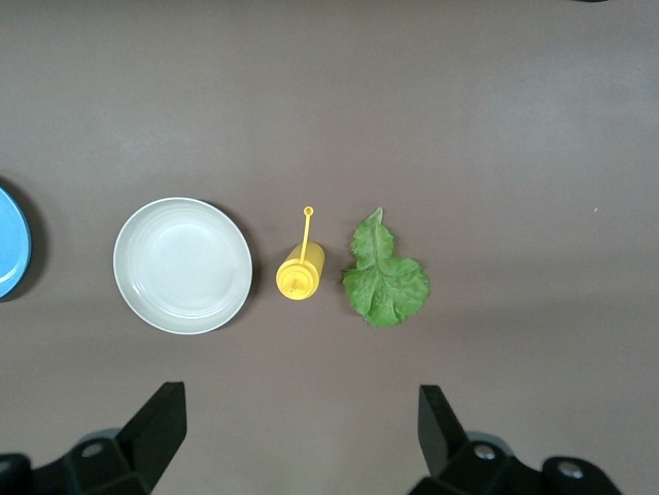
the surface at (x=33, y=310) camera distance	607 millimetres
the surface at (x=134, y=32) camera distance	537 millimetres
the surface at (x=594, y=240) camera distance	567 millimetres
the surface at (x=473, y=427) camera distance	620 millimetres
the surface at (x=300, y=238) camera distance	579 millimetres
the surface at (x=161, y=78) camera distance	546 millimetres
